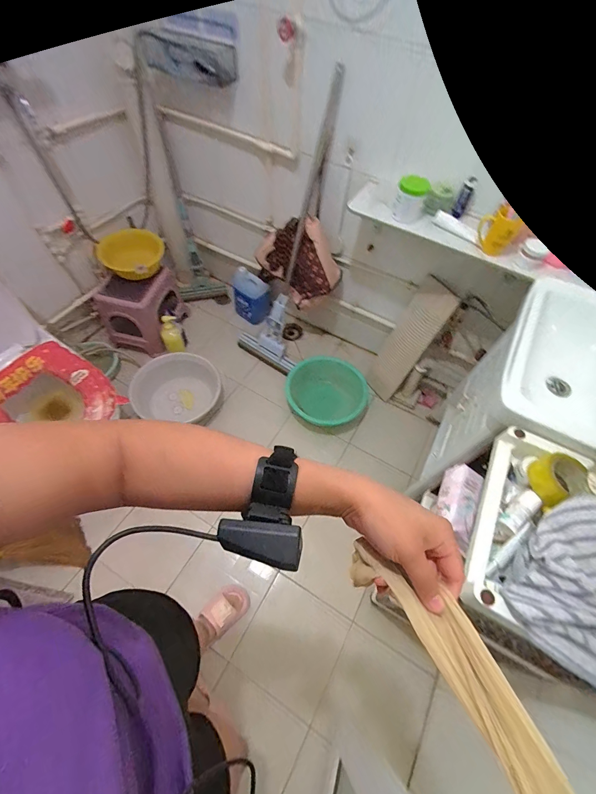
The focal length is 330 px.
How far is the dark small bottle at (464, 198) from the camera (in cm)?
90.3
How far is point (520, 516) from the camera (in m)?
0.596
